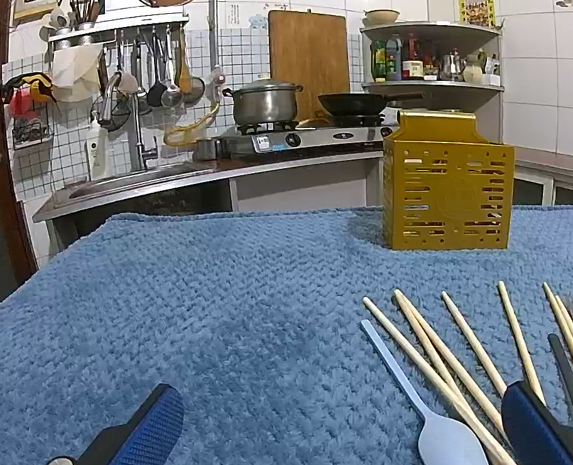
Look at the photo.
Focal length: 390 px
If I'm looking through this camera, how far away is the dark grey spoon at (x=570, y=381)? About 19.0 cm from the camera.
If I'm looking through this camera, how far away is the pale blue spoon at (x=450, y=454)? About 15.3 cm from the camera.
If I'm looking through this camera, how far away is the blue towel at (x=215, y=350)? About 27.7 cm from the camera.
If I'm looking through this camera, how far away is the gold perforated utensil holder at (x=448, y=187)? About 41.2 cm from the camera.
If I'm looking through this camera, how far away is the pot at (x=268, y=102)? About 136.9 cm from the camera.
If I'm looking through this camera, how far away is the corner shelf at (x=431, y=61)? About 182.9 cm from the camera.
